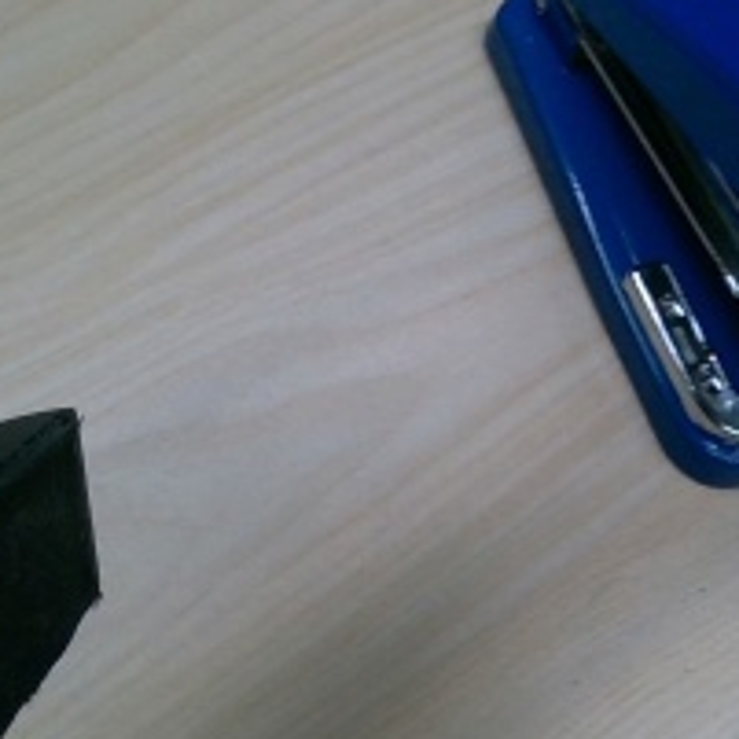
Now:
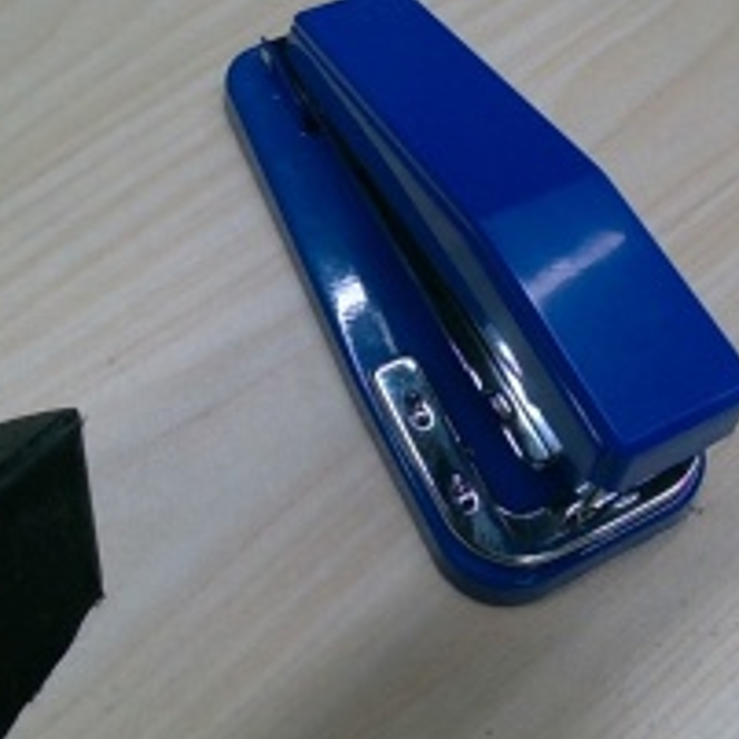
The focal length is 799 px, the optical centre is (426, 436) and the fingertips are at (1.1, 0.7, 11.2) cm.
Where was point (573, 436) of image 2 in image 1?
out of view
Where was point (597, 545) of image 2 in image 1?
out of view
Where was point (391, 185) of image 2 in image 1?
[683, 110]
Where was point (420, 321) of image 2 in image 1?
[676, 236]
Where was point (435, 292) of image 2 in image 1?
[698, 209]
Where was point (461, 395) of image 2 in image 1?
[709, 298]
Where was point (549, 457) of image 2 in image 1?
out of view
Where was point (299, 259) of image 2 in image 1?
[554, 177]
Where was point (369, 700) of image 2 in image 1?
[603, 550]
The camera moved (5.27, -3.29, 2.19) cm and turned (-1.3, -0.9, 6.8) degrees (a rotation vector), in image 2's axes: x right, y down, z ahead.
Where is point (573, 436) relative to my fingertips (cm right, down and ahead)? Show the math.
In image 1: out of view, so can't triangulate
Estimated depth ~ 10.9 cm
Right of the camera = (x - centre x) * depth / focal length = (573 - 426) * 10.9 / 799 = 2.0 cm
Down from the camera = (y - centre y) * depth / focal length = (436 - 436) * 10.9 / 799 = 0.0 cm
From the fingertips = (right, down, depth) - fingertips = (2.0, 0.0, 10.9) - (1.1, 0.7, 11.2) = (0.9, -0.7, -0.3) cm
Between the fingers? yes
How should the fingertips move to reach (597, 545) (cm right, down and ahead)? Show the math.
In image 1: out of view, so can't triangulate
Estimated depth ~ 14.9 cm
Right of the camera = (x - centre x) * depth / focal length = (597 - 426) * 14.9 / 799 = 3.2 cm
Down from the camera = (y - centre y) * depth / focal length = (545 - 436) * 14.9 / 799 = 2.0 cm
From the fingertips = (right, down, depth) - fingertips = (3.2, 2.0, 14.9) - (1.1, 0.7, 11.2) = (2.1, 1.3, 3.7) cm
Between the fingers? no
